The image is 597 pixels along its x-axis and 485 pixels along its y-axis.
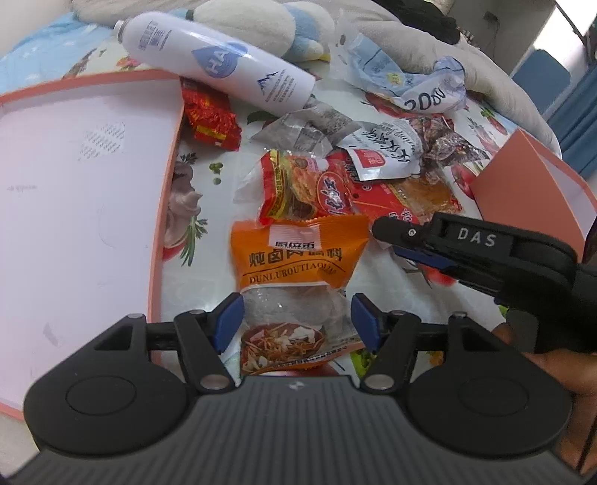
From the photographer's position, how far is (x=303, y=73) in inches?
9.88

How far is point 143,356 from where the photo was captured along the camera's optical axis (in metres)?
0.063

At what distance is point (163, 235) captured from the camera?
185mm

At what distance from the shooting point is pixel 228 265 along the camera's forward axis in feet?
0.635

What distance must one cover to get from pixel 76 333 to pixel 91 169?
146 mm

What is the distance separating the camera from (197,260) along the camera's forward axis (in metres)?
0.189

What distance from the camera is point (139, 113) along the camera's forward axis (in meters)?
0.243

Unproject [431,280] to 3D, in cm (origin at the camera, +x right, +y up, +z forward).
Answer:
(12.3, -4.3, 23.3)

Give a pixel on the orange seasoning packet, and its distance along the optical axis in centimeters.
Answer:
[299, 254], 16.6 centimeters

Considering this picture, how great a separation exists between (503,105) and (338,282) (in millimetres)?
758

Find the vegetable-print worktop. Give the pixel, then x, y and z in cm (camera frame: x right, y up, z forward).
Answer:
[209, 179], at (-7.5, 4.6, 22.8)

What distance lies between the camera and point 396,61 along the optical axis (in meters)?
0.457

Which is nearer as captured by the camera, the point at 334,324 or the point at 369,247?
the point at 334,324

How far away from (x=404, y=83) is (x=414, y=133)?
0.163m

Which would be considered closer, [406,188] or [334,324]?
[334,324]

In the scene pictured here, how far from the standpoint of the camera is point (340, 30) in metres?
0.338

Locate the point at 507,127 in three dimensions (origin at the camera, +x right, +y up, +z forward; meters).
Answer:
(0.554, 0.279, 0.540)

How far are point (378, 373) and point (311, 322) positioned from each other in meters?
0.087

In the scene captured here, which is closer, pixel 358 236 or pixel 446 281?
pixel 358 236
